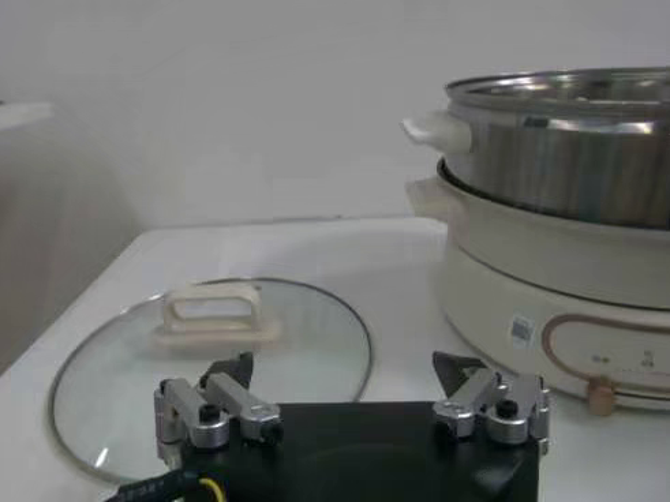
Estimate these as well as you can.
The estimated depth of the spot at pixel column 568, row 57 from the camera is 63.8 centimeters.
Going straight from the spot at pixel column 420, row 321 to the spot at pixel column 292, row 478 covers 34.0 centimeters.
In this image, the depth of the spot at pixel column 655, row 120 is roughly 25.0 centimeters.
